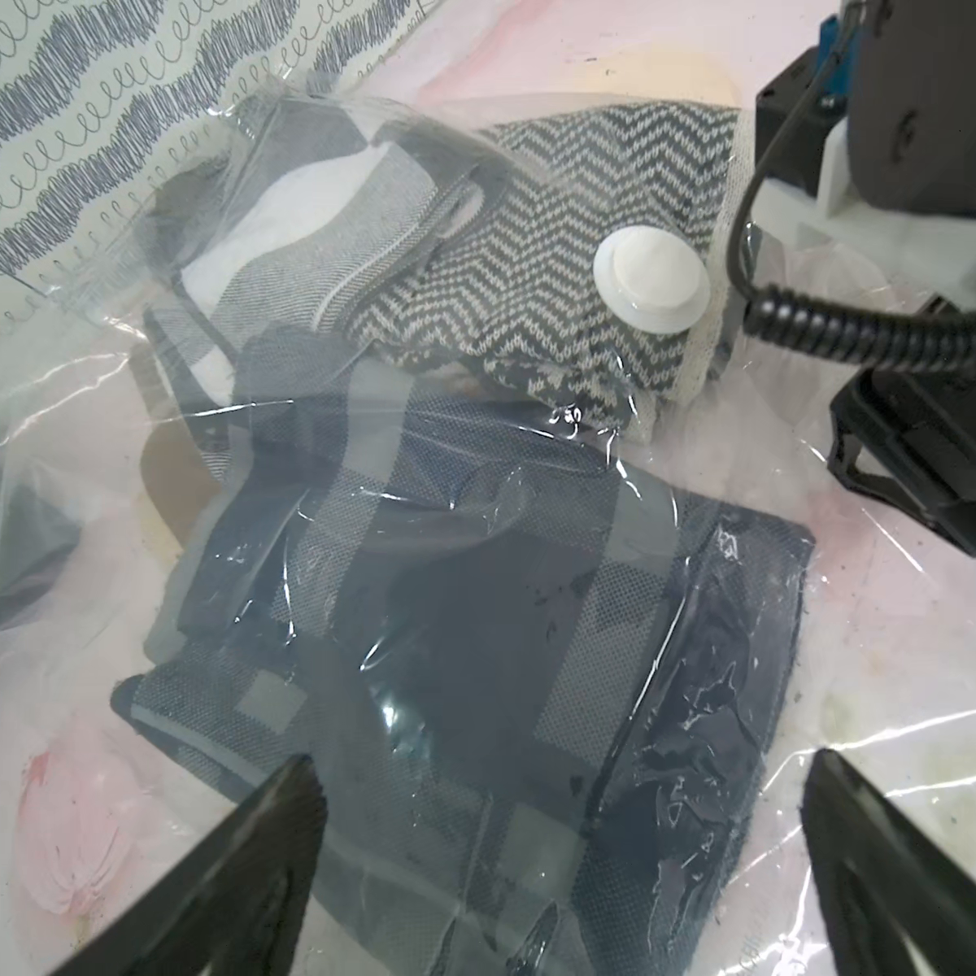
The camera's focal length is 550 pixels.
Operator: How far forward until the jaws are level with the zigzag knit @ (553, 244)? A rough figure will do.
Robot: Around 9 in to go.
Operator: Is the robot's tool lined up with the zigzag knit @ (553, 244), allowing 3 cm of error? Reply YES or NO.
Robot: NO
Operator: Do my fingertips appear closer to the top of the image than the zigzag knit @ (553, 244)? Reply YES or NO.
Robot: NO.
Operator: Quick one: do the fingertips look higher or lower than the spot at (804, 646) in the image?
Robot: The fingertips are lower in the image.
